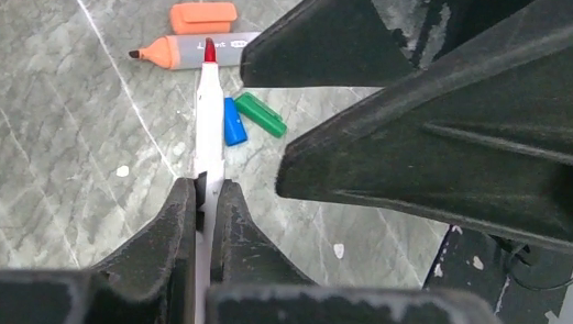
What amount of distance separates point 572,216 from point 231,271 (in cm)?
9.4

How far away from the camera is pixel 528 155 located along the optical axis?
4.84 inches

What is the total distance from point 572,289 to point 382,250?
0.643ft

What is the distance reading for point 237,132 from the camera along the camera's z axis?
31.7cm

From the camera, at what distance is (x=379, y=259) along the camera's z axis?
0.36 metres

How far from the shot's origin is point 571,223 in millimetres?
128

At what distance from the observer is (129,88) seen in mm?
300

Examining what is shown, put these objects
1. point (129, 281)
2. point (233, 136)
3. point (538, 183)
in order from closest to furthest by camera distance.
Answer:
point (129, 281), point (538, 183), point (233, 136)

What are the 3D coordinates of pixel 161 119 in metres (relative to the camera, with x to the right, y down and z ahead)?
(-0.083, -0.028, 0.306)

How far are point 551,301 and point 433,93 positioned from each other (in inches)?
15.43

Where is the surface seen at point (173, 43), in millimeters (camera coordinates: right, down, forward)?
(-76, -79, 307)

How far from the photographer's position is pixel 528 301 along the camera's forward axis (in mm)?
411

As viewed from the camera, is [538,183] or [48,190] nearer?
[538,183]

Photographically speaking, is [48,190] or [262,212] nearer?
[48,190]

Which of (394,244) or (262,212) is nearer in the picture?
(262,212)

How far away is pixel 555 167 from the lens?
0.418ft

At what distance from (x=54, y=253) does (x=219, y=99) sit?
7.06 inches

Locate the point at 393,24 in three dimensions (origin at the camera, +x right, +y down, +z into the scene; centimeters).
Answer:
(3.5, -4.6, 16.1)

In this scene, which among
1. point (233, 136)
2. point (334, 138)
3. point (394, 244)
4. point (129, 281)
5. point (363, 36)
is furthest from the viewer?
point (394, 244)

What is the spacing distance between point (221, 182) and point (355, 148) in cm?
4.5

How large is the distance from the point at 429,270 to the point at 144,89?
0.821 feet

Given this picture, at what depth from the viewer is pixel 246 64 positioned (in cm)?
15.6

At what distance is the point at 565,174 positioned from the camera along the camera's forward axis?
0.419 feet
